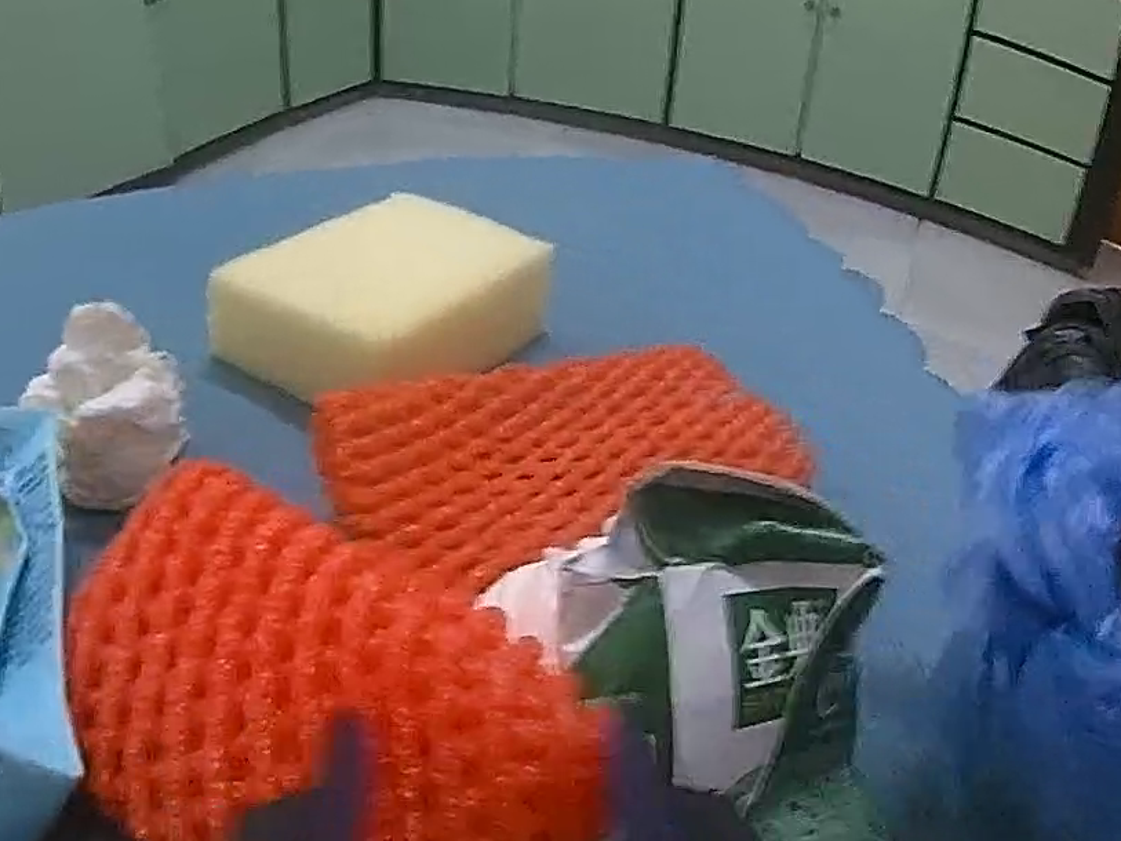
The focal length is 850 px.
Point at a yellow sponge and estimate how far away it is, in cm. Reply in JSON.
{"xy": [378, 295], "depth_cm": 24.3}
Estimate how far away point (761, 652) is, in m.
0.144
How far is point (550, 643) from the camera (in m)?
0.146
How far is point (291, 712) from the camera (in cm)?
12.7
